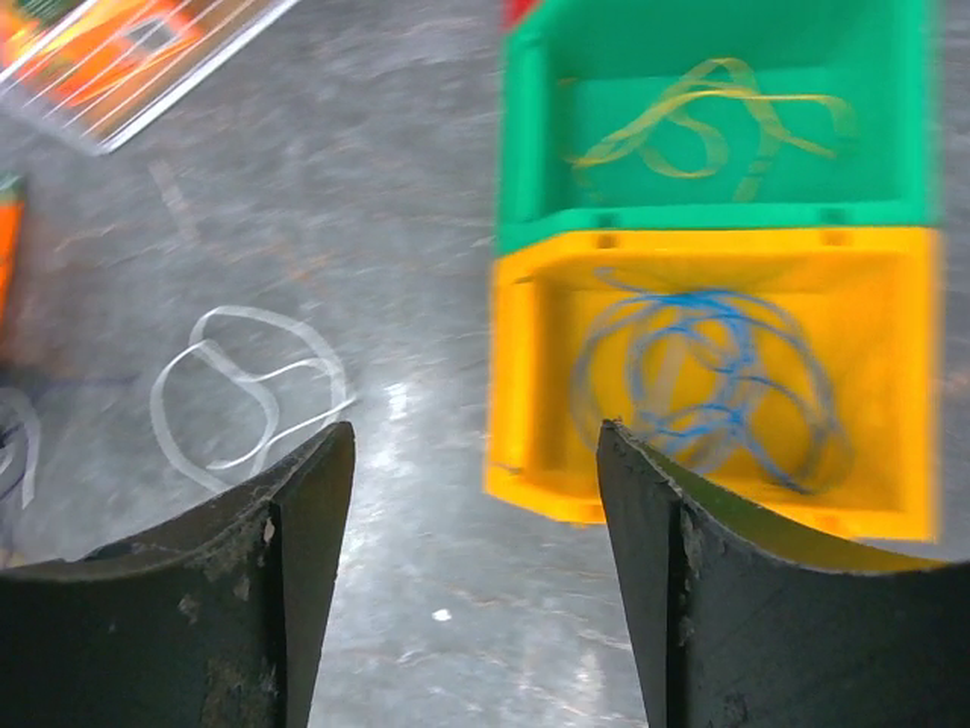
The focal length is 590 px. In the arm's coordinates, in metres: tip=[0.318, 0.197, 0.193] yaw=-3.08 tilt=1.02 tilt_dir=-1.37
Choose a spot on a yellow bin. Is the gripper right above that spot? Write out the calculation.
Yellow bin: at (519, 379)
Spot straight below the gripper: (536, 437)
Error right in the picture ≈ -0.007 m
Error up in the picture ≈ 0.028 m
Picture right, in the arm's axes = (cos(yaw), sin(yaw)) = (cos(-3.08), sin(-3.08)) = (-0.998, -0.062)
Picture up, in the arm's axes = (-sin(yaw), cos(yaw)) = (0.062, -0.998)
Move = error right × picture right + error up × picture up = -0.007 × (-0.998, -0.062) + 0.028 × (0.062, -0.998) = (0.009, -0.028) m
Goal = tip + move = (0.318, 0.197) + (0.009, -0.028) = (0.327, 0.169) m
Distance to move = √(0.009² + (-0.028)²) = 0.029 m
Lined up (within 0.02 m)? 0.029 ≥ 0.02, so no
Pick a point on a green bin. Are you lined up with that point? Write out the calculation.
Green bin: at (522, 152)
Spot straight below the gripper: (536, 437)
Error right in the picture ≈ -0.003 m
Error up in the picture ≈ 0.139 m
Picture right, in the arm's axes = (cos(yaw), sin(yaw)) = (cos(-3.08), sin(-3.08)) = (-0.998, -0.062)
Picture up, in the arm's axes = (-sin(yaw), cos(yaw)) = (0.062, -0.998)
Move = error right × picture right + error up × picture up = -0.003 × (-0.998, -0.062) + 0.139 × (0.062, -0.998) = (0.012, -0.139) m
Goal = tip + move = (0.318, 0.197) + (0.012, -0.139) = (0.330, 0.058) m
Distance to move = √(0.012² + (-0.139)²) = 0.140 m
Lined up (within 0.02 m)? 0.140 ≥ 0.02, so no
